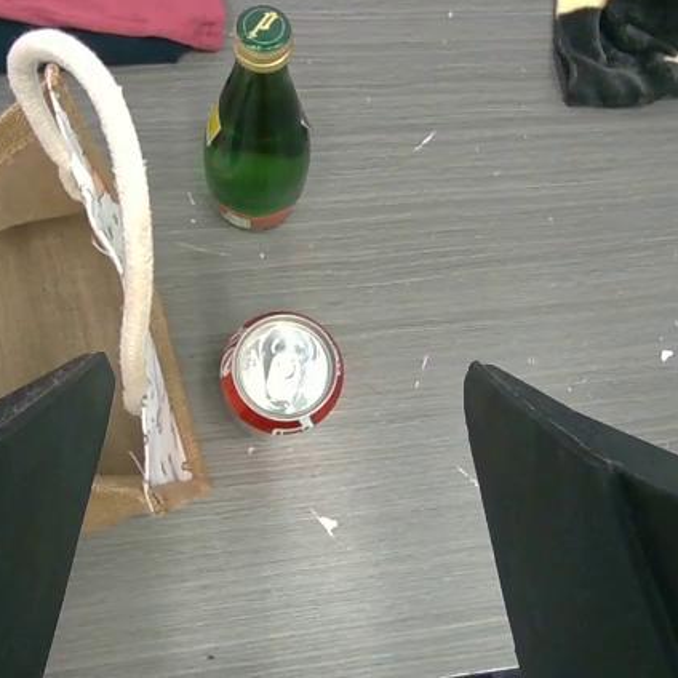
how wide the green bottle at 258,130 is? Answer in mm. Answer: about 53 millimetres
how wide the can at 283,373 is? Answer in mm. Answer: about 62 millimetres
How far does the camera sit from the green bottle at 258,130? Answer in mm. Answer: about 336 millimetres
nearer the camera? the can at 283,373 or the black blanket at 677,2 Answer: the can
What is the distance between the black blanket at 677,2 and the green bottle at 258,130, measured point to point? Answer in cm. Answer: about 37.6 centimetres
